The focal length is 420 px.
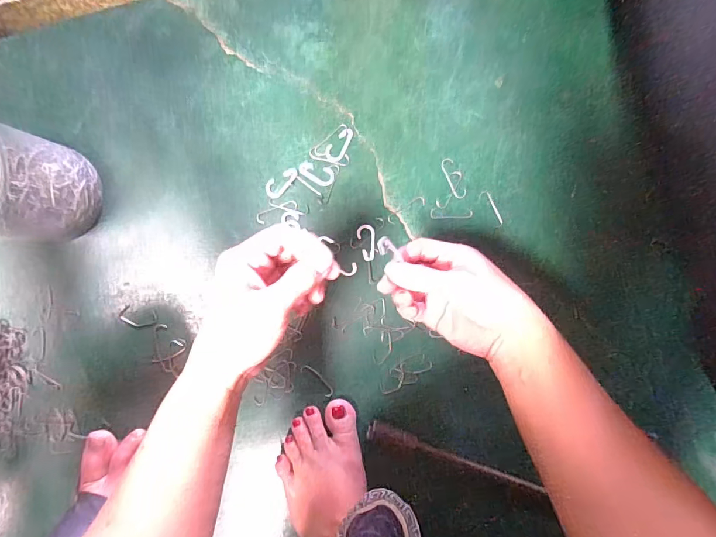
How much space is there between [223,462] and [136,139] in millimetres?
335

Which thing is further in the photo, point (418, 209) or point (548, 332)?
point (418, 209)

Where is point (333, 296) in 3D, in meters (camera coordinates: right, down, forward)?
(-0.026, 0.029, 0.433)

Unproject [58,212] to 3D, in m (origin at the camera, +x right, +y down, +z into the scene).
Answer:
(-0.284, -0.053, 0.398)

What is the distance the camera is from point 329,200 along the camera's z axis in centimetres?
43.1

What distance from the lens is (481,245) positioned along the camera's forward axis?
43.9cm

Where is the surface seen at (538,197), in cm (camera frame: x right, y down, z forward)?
(18.6, -7.3, 43.2)

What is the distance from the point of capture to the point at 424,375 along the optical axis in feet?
1.43

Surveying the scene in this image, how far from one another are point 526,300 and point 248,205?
0.28 meters

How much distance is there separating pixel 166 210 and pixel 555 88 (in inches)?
16.44

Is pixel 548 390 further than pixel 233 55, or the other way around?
pixel 233 55

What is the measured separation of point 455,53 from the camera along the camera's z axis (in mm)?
431

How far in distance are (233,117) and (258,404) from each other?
0.983 feet

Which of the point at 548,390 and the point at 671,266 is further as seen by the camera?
the point at 671,266

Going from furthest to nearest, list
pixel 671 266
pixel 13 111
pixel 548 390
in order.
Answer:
pixel 13 111 > pixel 671 266 > pixel 548 390

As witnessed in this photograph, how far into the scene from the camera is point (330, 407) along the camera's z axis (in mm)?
427

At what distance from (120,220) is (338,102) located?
0.26 m

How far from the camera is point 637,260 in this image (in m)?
0.40

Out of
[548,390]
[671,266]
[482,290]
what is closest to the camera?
[548,390]

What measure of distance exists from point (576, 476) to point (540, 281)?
8.68 inches

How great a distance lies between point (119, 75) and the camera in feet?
1.41

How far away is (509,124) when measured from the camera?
1.418ft

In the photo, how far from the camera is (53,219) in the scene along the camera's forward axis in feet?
1.31
